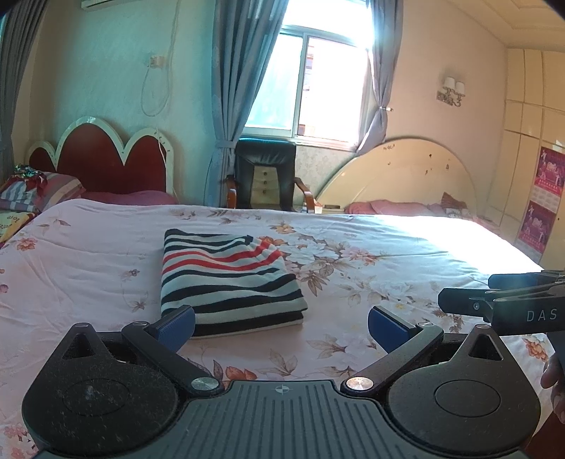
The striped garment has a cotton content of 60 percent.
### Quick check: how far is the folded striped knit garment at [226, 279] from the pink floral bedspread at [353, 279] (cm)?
27.9

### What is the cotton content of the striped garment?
60 percent

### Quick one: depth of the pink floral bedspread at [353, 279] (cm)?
55.7

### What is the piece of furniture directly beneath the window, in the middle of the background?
A black office chair

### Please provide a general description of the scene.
The photo shows a bedroom with pale green and cream walls, seen from just above a wide surface covered in a light floral fabric. A folded striped garment lies on the fabric, and the black gripper is visible in the foreground. In the background are a bright window with grey-blue curtains, a dark chair and two curved headboards.

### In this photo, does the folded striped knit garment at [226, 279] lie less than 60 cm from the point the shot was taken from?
yes

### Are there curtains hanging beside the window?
Yes, there are.

